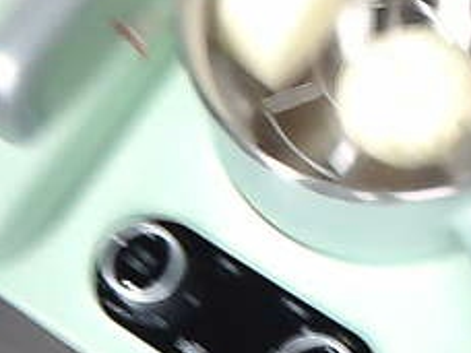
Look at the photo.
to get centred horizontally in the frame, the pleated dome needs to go left.
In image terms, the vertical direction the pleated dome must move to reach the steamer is up.
